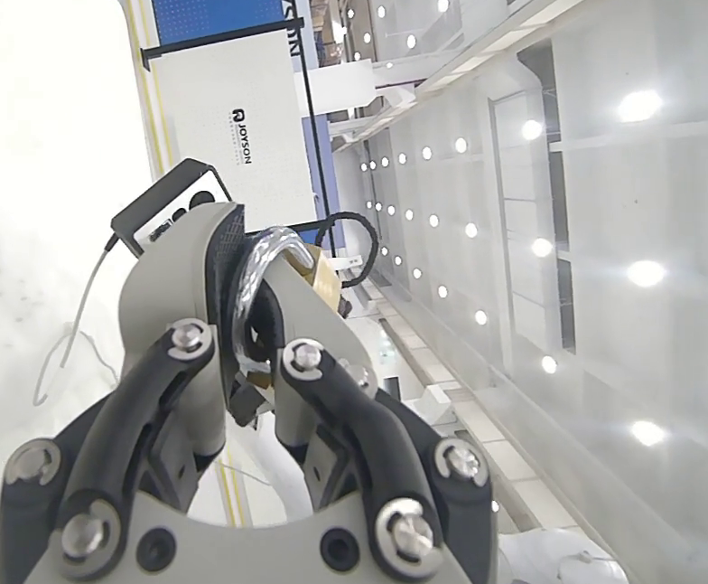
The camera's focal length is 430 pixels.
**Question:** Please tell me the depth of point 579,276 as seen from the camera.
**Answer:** 7.90 m.

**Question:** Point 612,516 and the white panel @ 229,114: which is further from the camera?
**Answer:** Point 612,516.

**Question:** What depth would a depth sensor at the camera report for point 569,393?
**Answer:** 8.52 m.

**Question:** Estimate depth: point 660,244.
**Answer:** 6.51 m.

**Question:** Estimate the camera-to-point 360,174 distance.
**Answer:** 10.84 m.

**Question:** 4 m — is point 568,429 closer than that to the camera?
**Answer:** No.

